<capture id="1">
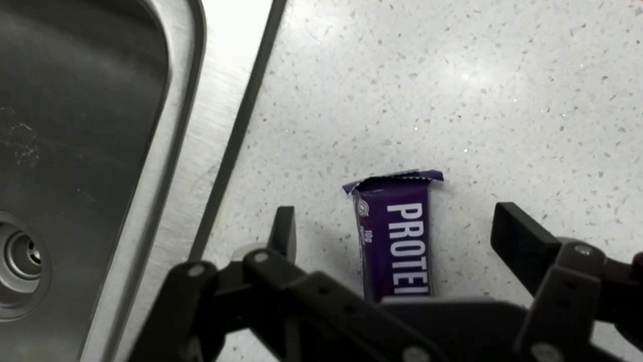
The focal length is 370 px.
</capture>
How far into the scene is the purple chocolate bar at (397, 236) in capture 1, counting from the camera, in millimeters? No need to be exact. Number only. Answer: 183
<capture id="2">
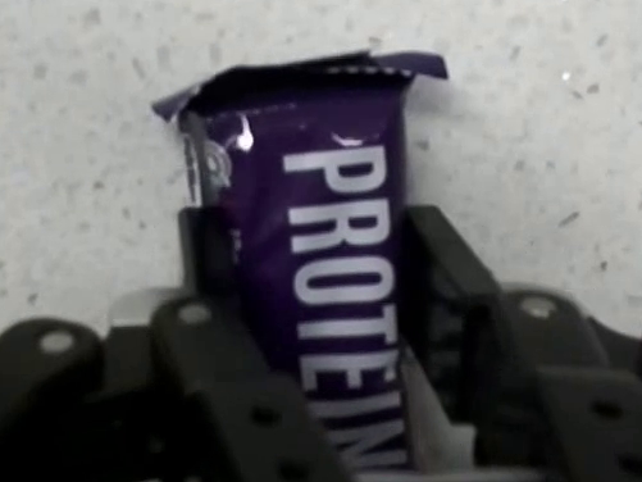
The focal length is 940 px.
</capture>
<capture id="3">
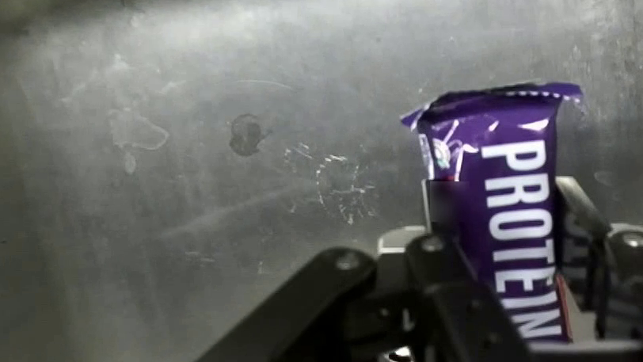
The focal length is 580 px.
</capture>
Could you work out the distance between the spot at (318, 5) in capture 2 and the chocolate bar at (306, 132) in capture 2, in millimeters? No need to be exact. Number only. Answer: 33
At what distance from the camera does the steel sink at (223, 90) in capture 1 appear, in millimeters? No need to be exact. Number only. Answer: 197
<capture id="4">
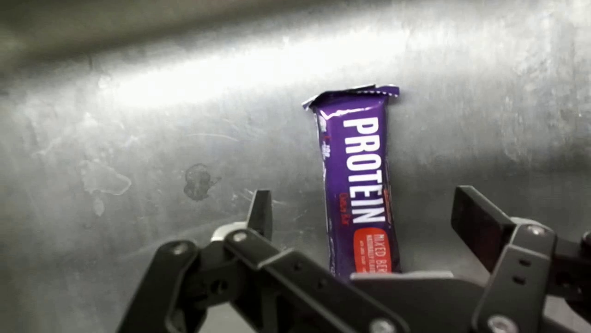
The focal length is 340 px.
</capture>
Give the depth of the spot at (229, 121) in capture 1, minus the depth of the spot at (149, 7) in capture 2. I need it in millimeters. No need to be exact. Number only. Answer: 30
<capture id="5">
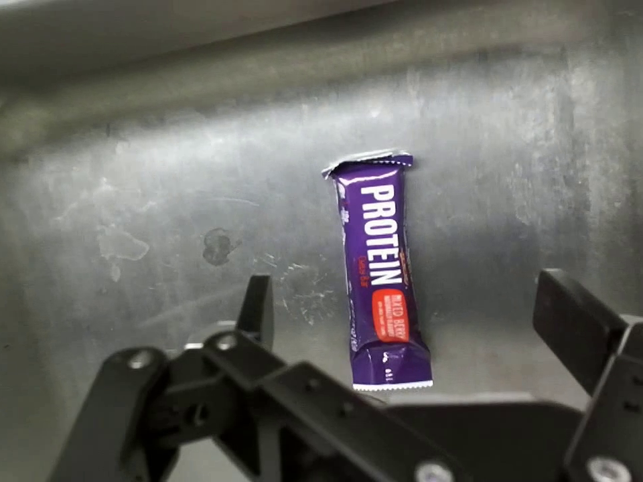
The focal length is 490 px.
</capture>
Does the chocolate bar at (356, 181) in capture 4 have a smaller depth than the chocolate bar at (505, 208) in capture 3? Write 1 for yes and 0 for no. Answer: 0
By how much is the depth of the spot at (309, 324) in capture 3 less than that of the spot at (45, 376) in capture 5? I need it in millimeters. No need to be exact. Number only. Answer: 215
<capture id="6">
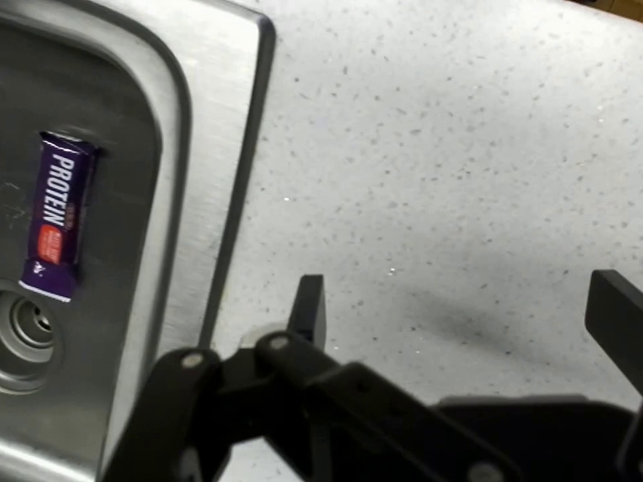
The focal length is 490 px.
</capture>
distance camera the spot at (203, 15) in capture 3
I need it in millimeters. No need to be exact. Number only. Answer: 317
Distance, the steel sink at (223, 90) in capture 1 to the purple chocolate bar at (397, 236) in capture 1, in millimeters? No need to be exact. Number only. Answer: 119
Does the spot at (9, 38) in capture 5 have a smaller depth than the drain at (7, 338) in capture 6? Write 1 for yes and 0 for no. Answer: 1
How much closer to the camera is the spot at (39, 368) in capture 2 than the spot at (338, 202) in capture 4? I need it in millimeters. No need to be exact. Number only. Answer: 70
